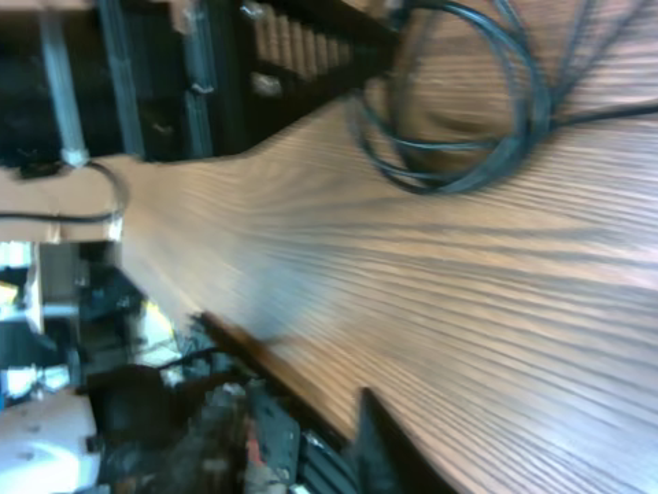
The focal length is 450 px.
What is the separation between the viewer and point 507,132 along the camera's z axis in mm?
238

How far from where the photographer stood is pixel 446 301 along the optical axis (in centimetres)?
27.6

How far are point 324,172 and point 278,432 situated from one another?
0.232 m

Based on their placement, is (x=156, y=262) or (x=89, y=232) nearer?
(x=156, y=262)

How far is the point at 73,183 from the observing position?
0.810 metres

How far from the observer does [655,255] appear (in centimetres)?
19.3

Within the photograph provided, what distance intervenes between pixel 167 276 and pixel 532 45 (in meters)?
0.571

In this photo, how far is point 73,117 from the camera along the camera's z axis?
14.9cm

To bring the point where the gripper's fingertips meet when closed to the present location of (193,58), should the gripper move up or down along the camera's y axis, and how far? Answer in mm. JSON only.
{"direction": "up", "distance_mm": 94}

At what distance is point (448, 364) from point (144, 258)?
608 mm

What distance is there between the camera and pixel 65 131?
150 mm

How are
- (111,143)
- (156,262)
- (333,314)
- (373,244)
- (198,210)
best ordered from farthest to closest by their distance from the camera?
1. (156,262)
2. (198,210)
3. (333,314)
4. (373,244)
5. (111,143)

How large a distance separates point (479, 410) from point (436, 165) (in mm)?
147

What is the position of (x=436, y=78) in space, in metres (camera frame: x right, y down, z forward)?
(0.064, -0.101, 0.268)

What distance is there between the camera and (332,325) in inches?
14.30

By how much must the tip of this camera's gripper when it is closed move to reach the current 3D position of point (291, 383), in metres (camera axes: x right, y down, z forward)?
(-0.031, 0.094, 0.323)

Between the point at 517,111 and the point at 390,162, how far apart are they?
9.0cm

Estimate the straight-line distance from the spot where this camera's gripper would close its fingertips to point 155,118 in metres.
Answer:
0.105

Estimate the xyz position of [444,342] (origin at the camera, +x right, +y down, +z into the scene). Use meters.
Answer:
(0.071, 0.059, 0.279)

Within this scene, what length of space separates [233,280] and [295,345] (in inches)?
4.94

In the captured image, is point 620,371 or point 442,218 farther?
point 442,218

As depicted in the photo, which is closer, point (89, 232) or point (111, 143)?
point (111, 143)

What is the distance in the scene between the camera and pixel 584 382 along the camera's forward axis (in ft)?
0.716

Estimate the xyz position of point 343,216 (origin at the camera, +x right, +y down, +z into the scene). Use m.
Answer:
(0.011, -0.024, 0.342)

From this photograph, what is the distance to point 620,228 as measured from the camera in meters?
0.202

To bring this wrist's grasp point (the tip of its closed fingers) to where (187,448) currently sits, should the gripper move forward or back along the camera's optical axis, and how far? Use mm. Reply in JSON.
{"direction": "back", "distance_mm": 30}

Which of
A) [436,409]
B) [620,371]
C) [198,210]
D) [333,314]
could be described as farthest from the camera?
[198,210]
